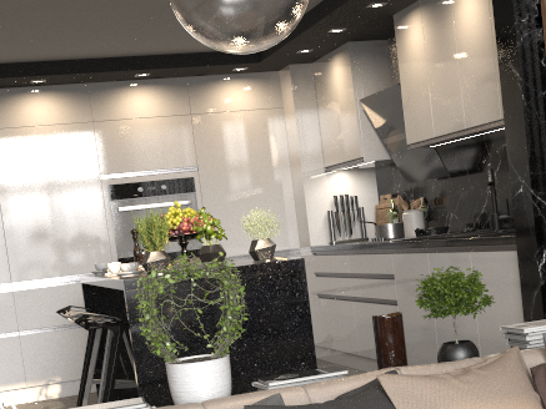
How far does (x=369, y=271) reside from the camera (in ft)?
23.9

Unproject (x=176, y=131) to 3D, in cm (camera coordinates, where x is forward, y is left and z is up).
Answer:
(859, 72, 54)

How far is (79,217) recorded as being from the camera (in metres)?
8.36

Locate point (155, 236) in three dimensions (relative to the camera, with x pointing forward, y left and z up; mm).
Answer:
(5445, 569, -163)

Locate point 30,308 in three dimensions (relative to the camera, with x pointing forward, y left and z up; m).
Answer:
(8.23, 1.78, -0.78)

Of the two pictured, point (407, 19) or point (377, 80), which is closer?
point (407, 19)

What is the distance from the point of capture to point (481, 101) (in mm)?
5839

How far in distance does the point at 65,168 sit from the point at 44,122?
36 centimetres

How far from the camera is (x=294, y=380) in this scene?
12.1 feet

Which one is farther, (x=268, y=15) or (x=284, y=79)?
(x=284, y=79)

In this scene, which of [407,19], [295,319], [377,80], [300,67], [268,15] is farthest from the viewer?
[300,67]

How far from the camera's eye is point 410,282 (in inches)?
259

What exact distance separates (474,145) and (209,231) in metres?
2.20

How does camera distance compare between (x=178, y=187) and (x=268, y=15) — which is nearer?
(x=268, y=15)

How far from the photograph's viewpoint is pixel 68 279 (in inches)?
328

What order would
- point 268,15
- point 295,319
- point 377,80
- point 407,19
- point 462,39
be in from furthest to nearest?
1. point 377,80
2. point 407,19
3. point 462,39
4. point 295,319
5. point 268,15

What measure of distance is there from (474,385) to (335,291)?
4.76 meters

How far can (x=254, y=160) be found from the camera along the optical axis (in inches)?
344

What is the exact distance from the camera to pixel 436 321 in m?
6.25

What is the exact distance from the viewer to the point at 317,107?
856 centimetres

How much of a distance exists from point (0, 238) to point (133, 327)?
324cm

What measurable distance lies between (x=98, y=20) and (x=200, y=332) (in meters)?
2.28

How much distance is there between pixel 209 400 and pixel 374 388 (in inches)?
20.2
